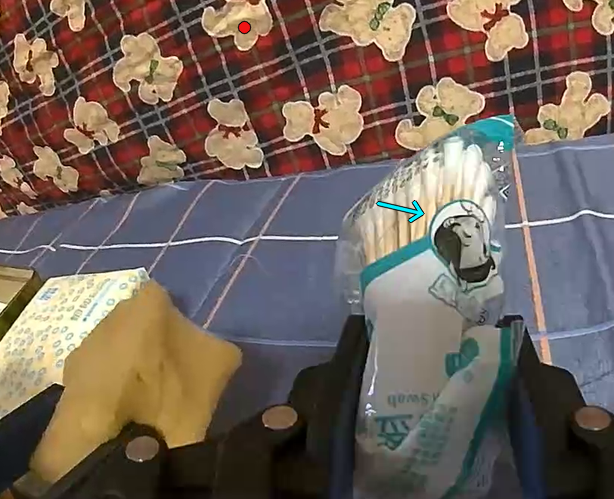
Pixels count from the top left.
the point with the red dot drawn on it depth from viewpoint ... 33.4cm
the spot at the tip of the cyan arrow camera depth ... 11.6cm
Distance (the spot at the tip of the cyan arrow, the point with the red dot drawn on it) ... 28.4cm
